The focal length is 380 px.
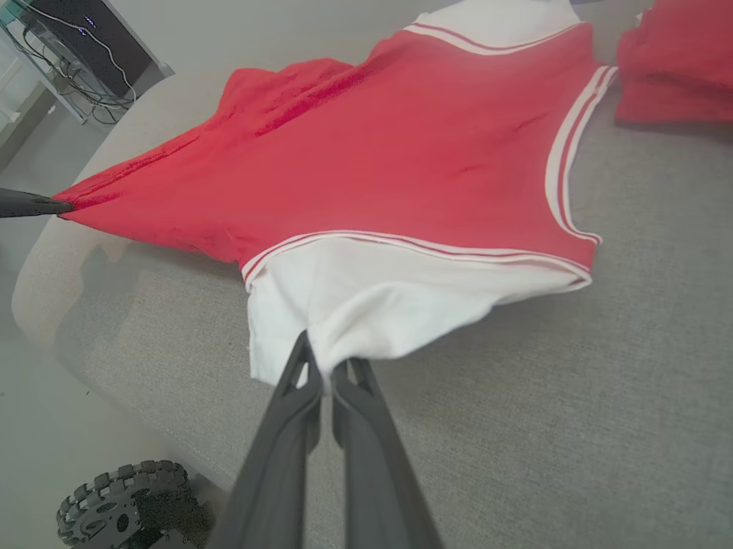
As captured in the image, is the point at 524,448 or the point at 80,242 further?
the point at 80,242

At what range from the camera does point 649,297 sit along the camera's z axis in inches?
8.71

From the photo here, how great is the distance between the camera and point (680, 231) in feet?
0.765

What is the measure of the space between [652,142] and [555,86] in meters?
0.084

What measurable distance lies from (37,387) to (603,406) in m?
1.302

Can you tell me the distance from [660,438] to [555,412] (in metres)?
0.045

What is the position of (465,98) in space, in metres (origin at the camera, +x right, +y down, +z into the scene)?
(0.079, -0.144, 0.329)

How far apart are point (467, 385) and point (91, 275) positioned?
482 millimetres

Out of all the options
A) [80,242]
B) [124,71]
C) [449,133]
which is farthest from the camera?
[124,71]

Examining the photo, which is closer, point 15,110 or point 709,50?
point 709,50

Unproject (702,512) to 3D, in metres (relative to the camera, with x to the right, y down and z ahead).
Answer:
(0.150, 0.106, 0.168)

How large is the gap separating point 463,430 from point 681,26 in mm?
291

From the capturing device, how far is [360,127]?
0.351 metres

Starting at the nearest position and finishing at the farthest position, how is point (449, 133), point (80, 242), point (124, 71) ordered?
point (449, 133)
point (80, 242)
point (124, 71)

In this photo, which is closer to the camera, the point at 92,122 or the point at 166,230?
the point at 166,230

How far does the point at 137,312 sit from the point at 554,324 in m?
0.400

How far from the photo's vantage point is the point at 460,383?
0.777ft

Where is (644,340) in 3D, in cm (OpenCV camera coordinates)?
(14.7, 3.5, 21.1)

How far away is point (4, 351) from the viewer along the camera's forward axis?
41.71 inches

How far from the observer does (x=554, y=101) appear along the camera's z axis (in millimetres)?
307

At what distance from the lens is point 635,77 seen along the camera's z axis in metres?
0.263

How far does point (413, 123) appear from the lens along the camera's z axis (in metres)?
0.333

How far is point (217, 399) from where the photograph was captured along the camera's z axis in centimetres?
31.0
